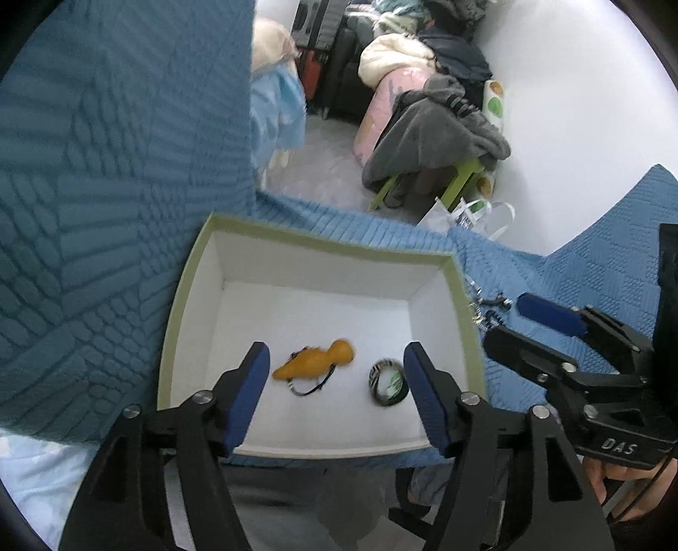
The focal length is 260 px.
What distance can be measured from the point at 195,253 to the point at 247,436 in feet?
0.572

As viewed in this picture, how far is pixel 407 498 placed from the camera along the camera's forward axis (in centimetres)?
48.3

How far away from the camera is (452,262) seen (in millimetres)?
246

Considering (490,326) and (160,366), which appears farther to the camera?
(490,326)

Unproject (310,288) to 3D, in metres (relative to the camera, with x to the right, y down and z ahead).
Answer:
(-0.030, 0.010, 0.302)

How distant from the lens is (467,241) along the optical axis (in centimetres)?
44.6

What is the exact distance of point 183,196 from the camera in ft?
0.526

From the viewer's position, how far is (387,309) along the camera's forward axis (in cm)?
32.1

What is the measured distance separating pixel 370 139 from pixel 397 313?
103.4cm

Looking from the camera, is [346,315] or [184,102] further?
[346,315]

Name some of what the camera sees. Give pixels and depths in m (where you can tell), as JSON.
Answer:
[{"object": "clothes-covered green stool", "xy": [462, 178], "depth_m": 0.732}, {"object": "black-and-white woven bracelet", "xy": [388, 382]}, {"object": "orange gourd pendant", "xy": [316, 360], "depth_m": 0.249}]

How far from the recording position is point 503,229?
2.195 feet

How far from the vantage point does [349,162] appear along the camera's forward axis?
120.0cm

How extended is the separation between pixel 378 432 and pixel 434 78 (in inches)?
39.65

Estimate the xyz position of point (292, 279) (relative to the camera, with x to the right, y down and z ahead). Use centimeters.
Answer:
(-4.8, -0.1, 28.1)

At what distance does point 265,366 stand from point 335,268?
16.3 cm

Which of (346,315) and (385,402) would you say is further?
(346,315)

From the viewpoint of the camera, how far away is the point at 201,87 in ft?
0.440
